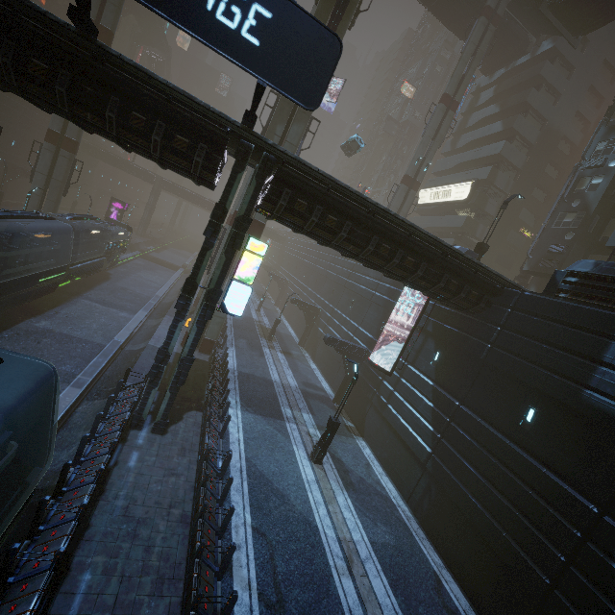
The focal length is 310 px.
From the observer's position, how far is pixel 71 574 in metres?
7.41

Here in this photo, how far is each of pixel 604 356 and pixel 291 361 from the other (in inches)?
865

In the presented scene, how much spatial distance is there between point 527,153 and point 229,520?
46343mm

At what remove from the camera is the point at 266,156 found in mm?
11180

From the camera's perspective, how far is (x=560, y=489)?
10328 millimetres

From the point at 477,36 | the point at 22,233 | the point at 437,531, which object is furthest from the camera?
the point at 477,36

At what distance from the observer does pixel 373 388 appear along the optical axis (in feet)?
69.7

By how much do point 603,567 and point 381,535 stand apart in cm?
711

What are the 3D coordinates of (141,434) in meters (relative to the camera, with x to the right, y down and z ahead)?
(-6.73, 5.17, 12.49)

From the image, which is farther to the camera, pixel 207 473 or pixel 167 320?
pixel 167 320

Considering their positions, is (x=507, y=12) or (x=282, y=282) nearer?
(x=507, y=12)

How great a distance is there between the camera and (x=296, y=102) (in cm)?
848

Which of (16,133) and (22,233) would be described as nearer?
(22,233)

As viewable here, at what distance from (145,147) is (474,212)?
123 ft

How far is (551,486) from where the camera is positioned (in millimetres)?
10586

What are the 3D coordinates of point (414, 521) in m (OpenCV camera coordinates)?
(5.14, 10.26, 14.75)

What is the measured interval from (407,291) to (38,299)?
25991 mm

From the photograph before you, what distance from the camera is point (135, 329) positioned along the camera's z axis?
22.2 m

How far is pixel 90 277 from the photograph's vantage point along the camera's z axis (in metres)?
30.2

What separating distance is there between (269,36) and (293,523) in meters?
15.6

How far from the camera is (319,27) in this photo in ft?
26.8

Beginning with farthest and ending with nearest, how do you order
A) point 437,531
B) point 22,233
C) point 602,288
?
point 22,233 → point 437,531 → point 602,288

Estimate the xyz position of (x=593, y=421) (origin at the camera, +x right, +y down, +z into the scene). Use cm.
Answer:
(965, 384, 1038)
